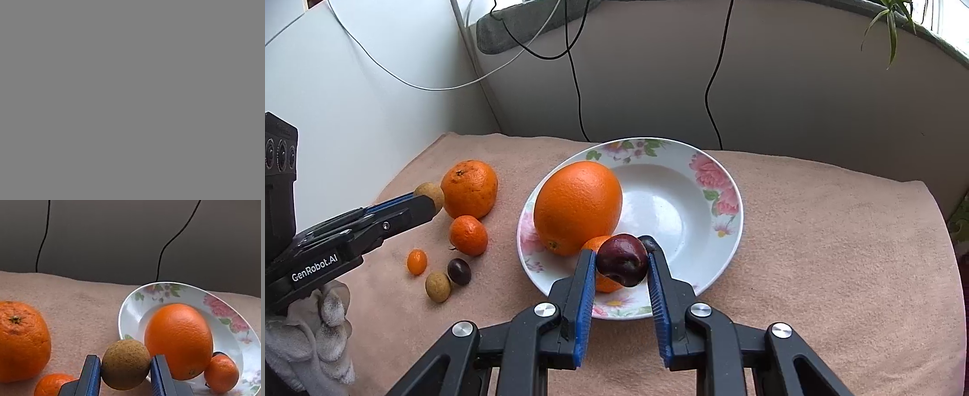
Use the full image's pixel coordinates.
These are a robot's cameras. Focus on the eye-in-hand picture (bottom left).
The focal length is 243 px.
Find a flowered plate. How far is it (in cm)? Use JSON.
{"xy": [243, 336], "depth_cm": 27.9}
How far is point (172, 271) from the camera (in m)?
0.510
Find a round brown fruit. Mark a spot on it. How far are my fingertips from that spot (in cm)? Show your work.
Where the fingertips would meet: pixel (125, 362), depth ≈ 13.1 cm
Round brown fruit: pixel (126, 364), depth ≈ 11.3 cm
Ahead = object depth - fingertip depth = 11.3 - 13.1 = -1.8 cm
Right of the fingertips ≈ 0.1 cm
Down from the fingertips ≈ -0.4 cm
Distance = √(ahead² + right² + down²) = √((-1.8)² + 0.1² + (-0.4)²) = 1.8 cm
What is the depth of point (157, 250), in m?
0.469
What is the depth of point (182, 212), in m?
0.429
